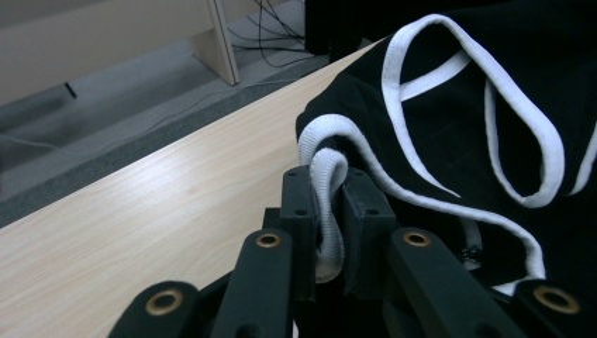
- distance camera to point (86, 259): 26.8 centimetres
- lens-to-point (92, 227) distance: 29.0 centimetres
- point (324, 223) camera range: 9.5 centimetres
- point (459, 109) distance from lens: 18.9 centimetres
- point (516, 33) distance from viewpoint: 18.0 centimetres
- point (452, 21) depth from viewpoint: 17.5 centimetres
